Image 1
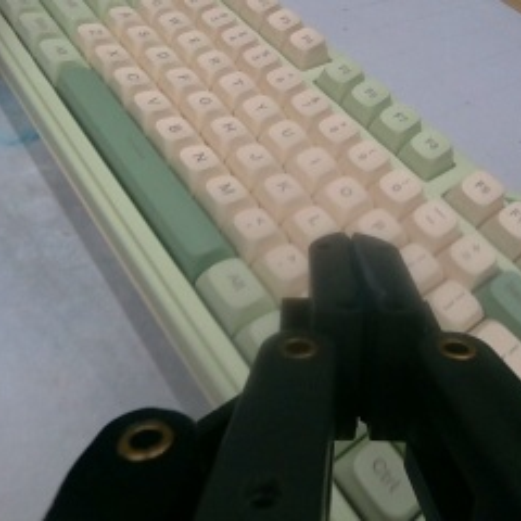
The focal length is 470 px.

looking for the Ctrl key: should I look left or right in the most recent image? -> right
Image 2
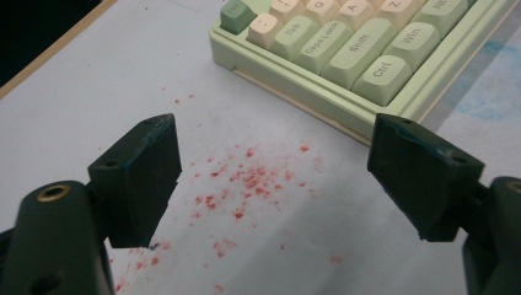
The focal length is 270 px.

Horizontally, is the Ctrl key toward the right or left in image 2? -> right
